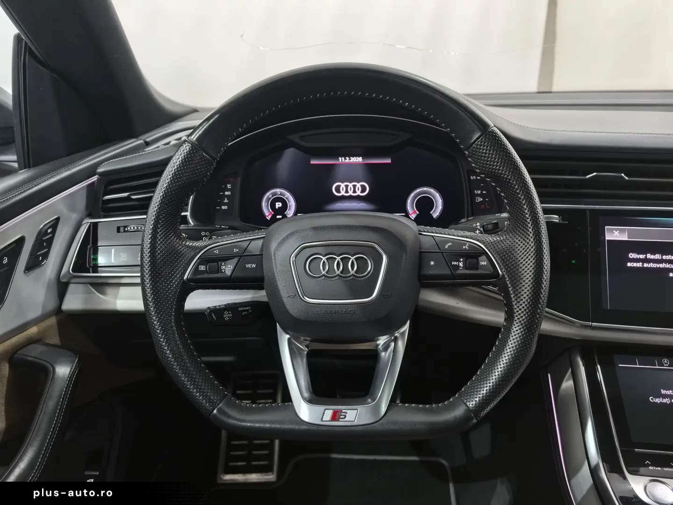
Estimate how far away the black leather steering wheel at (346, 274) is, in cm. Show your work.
Edges: (141, 259), (550, 259)
Actual span ~ 38.3 cm
Span in the image = 550 - 141 = 409 px
Focal length ~ 530 px
Distance from the camera = focal length * actual span / span in the image = 530 * 38.3 / 409 = 49.6 cm
